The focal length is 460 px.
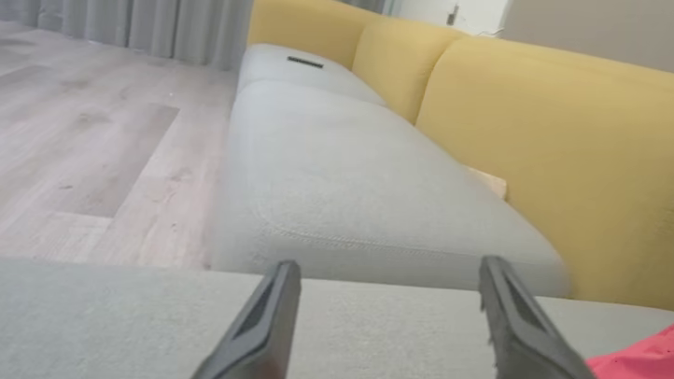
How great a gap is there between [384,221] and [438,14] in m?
2.156

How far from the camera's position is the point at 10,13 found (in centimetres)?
332.8

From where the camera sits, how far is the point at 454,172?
3.292 feet

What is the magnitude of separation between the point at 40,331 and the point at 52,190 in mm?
1124

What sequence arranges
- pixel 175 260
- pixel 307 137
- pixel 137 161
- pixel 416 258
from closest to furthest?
pixel 416 258 → pixel 307 137 → pixel 175 260 → pixel 137 161

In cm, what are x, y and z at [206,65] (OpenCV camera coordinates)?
(-96.7, -92.1, 364.5)

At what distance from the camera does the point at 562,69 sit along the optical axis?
3.253 ft

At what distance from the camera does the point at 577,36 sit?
140.2cm

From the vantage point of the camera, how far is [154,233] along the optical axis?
1178 mm

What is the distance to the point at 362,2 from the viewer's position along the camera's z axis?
3658 millimetres

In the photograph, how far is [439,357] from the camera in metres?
0.345

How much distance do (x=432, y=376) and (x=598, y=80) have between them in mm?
797

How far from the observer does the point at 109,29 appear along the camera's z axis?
3.454 metres

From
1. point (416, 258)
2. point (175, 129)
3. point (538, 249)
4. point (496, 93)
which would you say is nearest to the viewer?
point (416, 258)

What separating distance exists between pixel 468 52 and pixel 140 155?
114.3 centimetres

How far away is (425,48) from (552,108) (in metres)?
0.872

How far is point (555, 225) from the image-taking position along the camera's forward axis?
0.859 metres

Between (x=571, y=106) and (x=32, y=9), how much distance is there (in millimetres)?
3661

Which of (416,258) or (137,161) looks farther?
(137,161)

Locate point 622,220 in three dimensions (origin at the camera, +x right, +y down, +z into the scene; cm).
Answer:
(47.4, 5.0, 71.0)

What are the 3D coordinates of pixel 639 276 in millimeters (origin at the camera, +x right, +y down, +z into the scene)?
(494, 141, 685)

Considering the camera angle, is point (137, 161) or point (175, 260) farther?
point (137, 161)

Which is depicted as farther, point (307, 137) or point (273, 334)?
point (307, 137)
